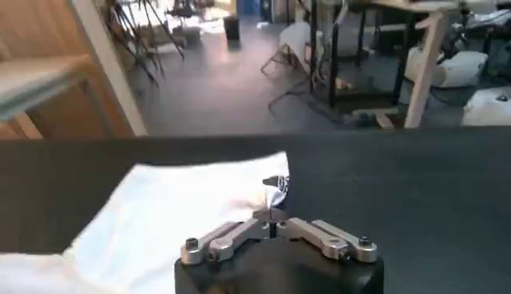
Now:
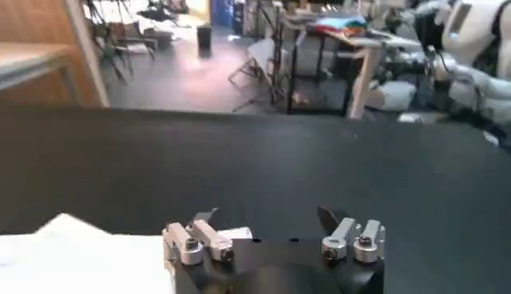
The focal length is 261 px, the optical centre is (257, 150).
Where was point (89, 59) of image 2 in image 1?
[107, 69]
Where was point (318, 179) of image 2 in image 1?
out of view
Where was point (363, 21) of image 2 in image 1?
out of view
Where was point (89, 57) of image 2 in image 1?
[109, 67]
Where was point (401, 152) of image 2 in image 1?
out of view
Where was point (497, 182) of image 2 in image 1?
out of view
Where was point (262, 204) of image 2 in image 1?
out of view
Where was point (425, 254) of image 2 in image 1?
out of view
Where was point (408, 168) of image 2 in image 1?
out of view
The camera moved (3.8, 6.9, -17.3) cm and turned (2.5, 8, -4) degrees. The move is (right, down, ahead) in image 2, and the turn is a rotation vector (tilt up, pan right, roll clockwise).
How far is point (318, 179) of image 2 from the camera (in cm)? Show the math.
Same point in image 1: out of view, so can't triangulate
Estimated depth ≈ 35.1 cm
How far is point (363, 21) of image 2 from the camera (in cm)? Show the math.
Same point in image 1: out of view, so can't triangulate
Estimated depth ≈ 161.9 cm
